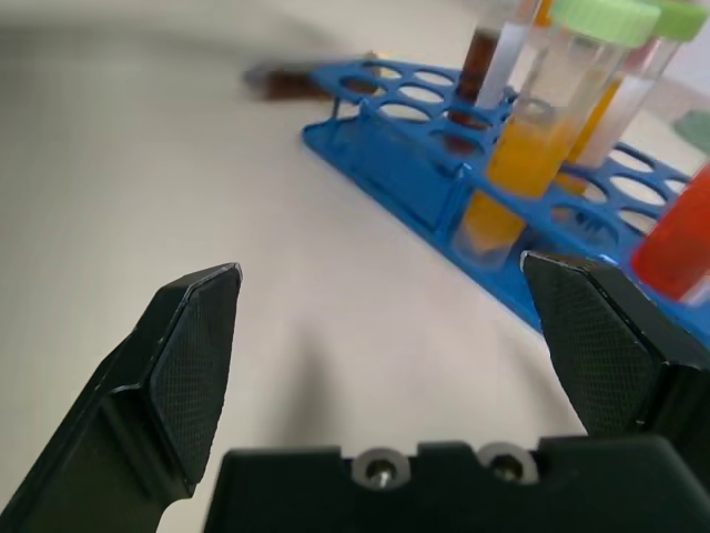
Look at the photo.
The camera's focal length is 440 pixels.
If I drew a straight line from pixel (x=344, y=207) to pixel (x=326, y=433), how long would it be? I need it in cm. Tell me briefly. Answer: About 12.8 cm.
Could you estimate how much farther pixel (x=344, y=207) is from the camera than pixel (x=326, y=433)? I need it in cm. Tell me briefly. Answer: Approximately 9.5 cm.
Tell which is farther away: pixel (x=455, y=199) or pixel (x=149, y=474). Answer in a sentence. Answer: Pixel (x=455, y=199) is farther.
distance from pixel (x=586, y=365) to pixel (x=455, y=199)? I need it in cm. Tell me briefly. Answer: Roughly 13.5 cm.
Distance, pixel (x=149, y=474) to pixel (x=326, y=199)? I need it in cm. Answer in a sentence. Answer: It's about 18.6 cm.
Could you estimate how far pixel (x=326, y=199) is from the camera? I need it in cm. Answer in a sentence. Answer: I'd estimate 23.7 cm.
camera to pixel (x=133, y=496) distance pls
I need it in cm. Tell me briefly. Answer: About 6.3 cm from the camera.
